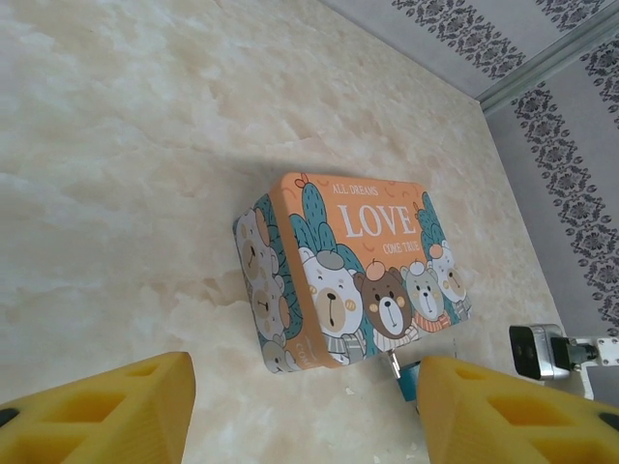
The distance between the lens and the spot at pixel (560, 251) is 68.5 cm.
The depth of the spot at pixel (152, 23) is 33.0 cm.
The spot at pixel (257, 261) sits 27.3 cm from the camera.
